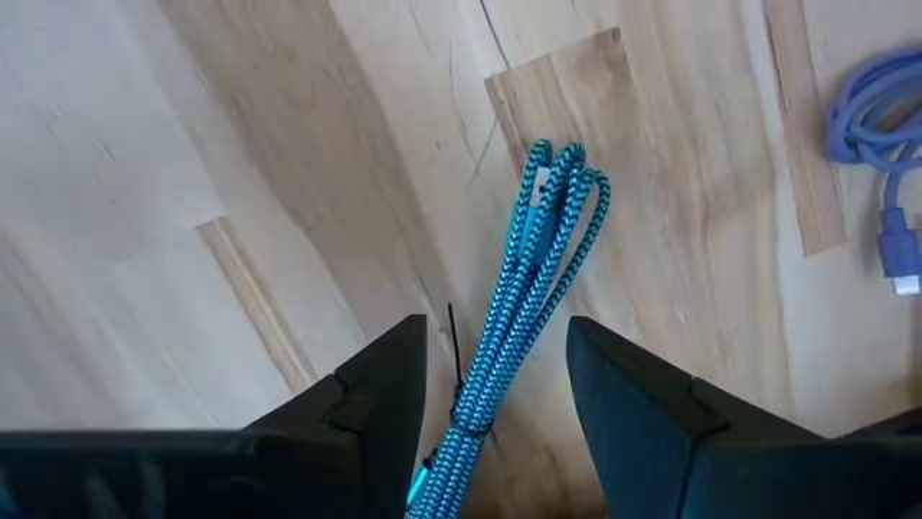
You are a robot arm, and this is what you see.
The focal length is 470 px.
Input: is the plug at x=898, y=242 more right than the gripper fingers
Return a boolean.
Output: true
Input: The plug at x=898, y=242: how far in front of the fingers, along the direction the hand points?
Output: Roughly 5.6 cm ahead of the tips.
